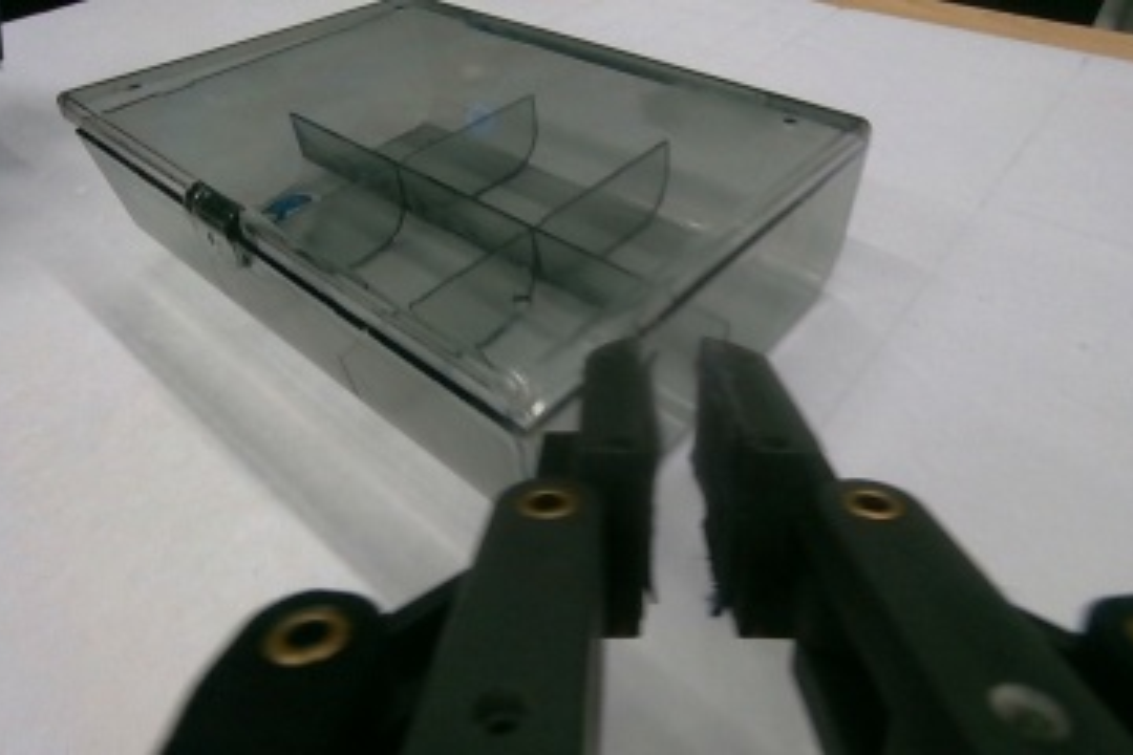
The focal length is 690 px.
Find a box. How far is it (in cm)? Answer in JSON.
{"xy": [382, 218], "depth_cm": 22.4}
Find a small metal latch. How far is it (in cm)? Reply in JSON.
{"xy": [215, 212], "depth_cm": 15.1}
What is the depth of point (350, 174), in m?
0.23
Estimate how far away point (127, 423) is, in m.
0.17
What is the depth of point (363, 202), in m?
0.23
